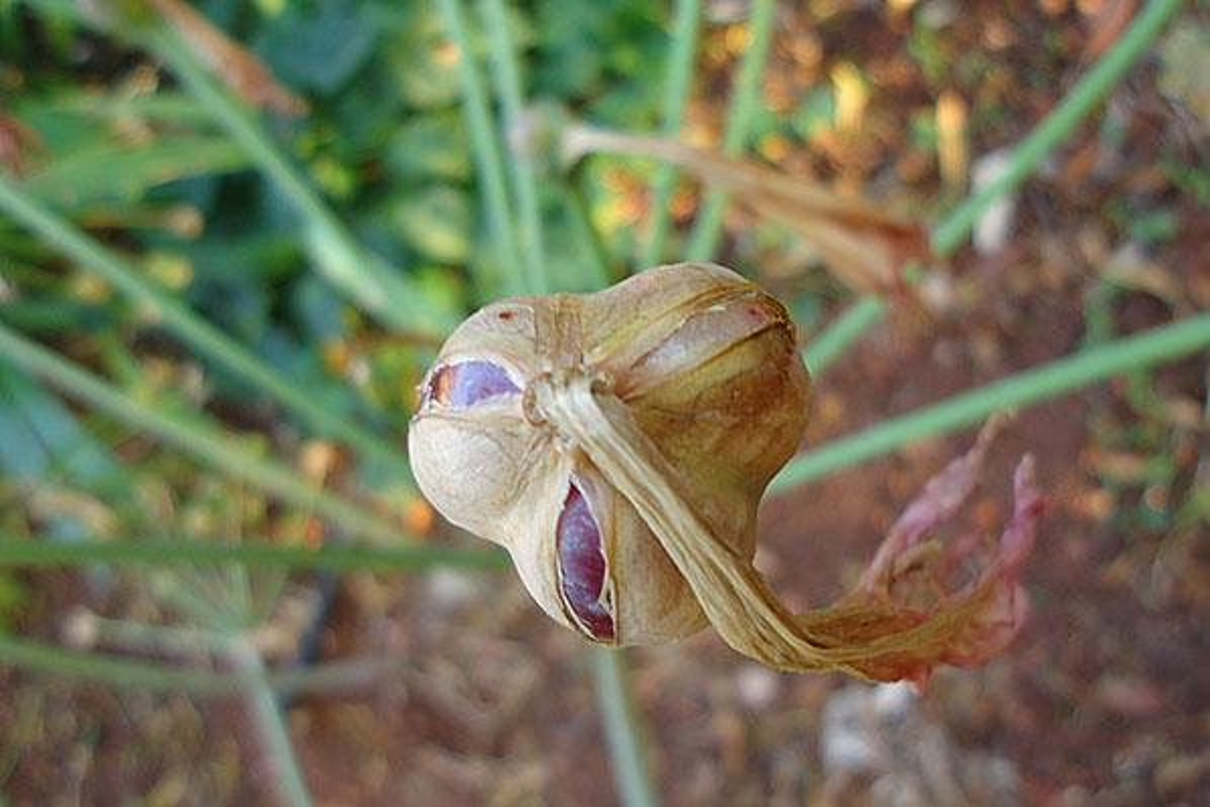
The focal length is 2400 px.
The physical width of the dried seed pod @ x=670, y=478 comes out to 2.4 cm.
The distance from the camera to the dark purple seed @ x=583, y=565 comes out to 14.8 cm.
